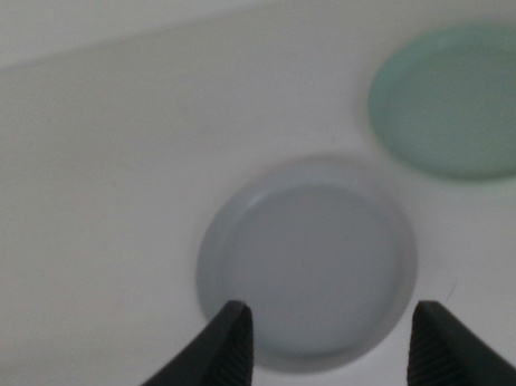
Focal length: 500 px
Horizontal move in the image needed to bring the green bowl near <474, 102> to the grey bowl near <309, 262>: left.
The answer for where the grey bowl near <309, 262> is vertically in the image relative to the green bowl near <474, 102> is down.
